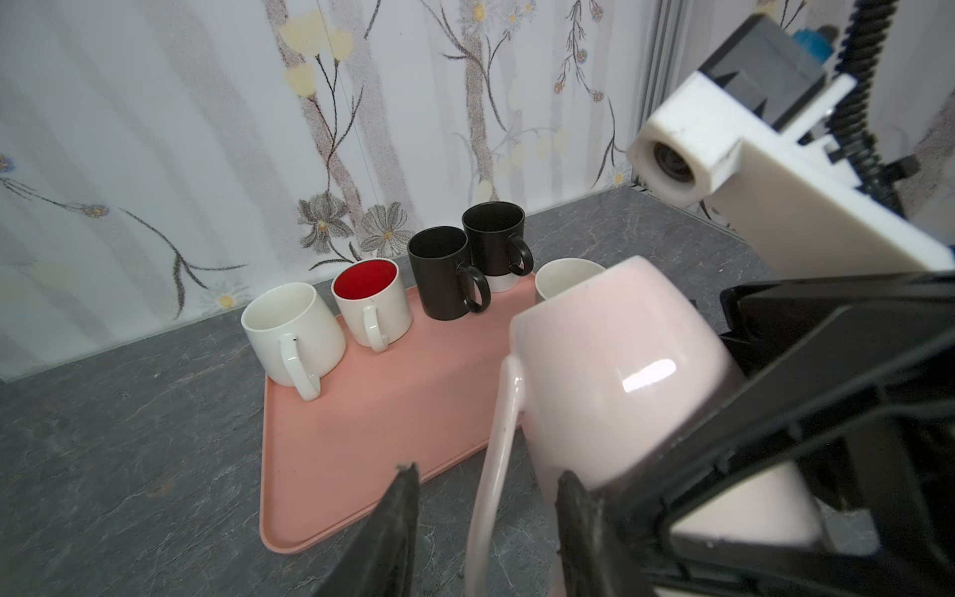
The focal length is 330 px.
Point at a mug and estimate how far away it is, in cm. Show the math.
Pixel: (290, 324)
Edges: (269, 291), (319, 377)
Size in pixels = sqrt((319 - 269)^2 + (377 - 291)^2) = 99 px
Physical size: about 11.6 cm
Depth = focal length * physical size / size in pixels = 330 * 11.6 / 99 = 38.7 cm
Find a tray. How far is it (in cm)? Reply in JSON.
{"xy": [403, 407], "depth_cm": 36.9}
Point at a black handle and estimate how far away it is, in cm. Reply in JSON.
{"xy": [515, 239], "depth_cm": 43.7}
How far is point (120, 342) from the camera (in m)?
0.529
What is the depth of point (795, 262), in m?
0.112
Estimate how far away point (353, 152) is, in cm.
54.3
